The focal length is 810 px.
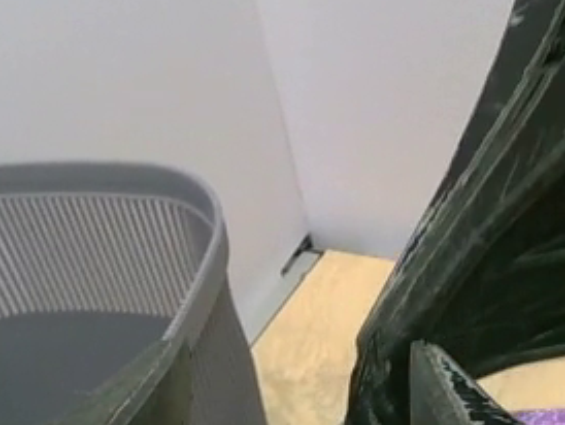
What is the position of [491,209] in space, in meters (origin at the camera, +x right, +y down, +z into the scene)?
(0.036, -0.001, 0.136)

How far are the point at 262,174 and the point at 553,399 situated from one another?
13.51 inches

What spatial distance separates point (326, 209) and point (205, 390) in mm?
505

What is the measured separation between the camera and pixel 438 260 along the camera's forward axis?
14.4cm

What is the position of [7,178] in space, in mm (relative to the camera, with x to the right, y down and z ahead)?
(-154, -19, 465)

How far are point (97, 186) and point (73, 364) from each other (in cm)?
13.6

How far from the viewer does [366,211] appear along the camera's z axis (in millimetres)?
819

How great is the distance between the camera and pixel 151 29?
640mm

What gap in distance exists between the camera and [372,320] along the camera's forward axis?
0.509ft

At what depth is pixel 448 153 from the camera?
727mm

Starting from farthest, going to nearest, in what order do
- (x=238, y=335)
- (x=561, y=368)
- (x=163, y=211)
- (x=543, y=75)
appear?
(x=561, y=368)
(x=163, y=211)
(x=238, y=335)
(x=543, y=75)

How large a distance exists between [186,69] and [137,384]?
58.1cm

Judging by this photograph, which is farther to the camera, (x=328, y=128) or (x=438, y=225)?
(x=328, y=128)

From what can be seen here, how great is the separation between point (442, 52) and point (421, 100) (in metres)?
0.052

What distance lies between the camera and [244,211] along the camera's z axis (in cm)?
77.4

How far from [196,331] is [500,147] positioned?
0.700ft

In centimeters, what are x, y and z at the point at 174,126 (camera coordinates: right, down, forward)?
(-8.8, -7.1, 67.8)

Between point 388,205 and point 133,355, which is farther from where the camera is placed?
point 388,205

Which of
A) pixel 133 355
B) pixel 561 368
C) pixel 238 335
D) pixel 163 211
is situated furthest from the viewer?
pixel 561 368

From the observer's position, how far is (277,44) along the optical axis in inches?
29.90

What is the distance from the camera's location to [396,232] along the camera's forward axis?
0.815 metres

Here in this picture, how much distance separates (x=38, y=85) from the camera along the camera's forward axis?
0.560 m
